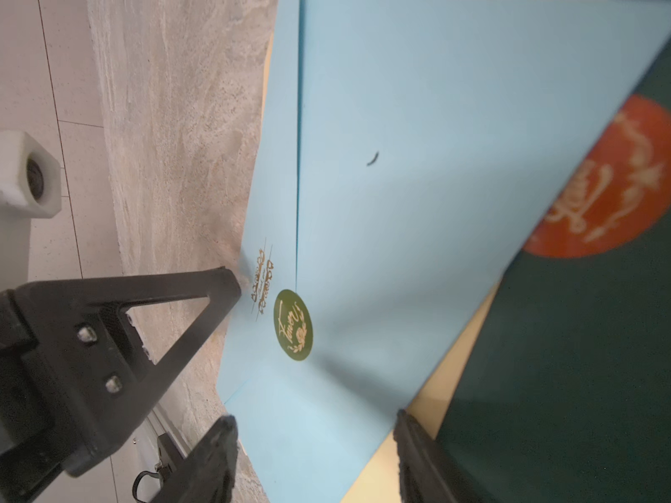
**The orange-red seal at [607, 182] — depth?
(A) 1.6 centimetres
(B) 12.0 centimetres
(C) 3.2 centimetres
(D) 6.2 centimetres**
(D)

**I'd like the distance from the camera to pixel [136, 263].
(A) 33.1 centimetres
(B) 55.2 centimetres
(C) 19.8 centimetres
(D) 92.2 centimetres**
(A)

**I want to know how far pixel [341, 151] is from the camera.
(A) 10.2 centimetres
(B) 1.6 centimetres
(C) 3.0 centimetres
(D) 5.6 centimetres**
(A)

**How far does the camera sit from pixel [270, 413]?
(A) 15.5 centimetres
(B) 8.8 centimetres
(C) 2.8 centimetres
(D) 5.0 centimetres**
(A)

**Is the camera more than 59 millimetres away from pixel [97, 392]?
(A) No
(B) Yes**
(B)

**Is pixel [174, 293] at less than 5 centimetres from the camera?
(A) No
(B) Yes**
(A)

